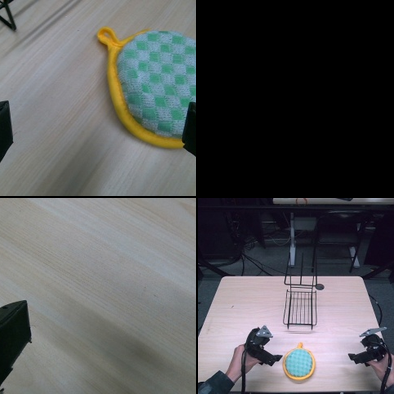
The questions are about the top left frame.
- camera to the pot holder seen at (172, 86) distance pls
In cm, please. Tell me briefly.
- From the viewpoint of this photo, the pot holder seen at (172, 86) is 16.2 cm away.
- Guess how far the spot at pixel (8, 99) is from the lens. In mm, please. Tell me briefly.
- From the viewpoint of this photo, the spot at pixel (8, 99) is 157 mm away.
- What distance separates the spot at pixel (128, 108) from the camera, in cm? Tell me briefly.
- Along the camera's viewing axis, the spot at pixel (128, 108) is 15.7 cm out.
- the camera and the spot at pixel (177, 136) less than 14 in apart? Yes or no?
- Yes.
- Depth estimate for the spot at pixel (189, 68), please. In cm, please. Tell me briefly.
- The distance from the camera to the spot at pixel (189, 68) is 17.1 cm.
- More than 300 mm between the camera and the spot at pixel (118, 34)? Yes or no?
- No.
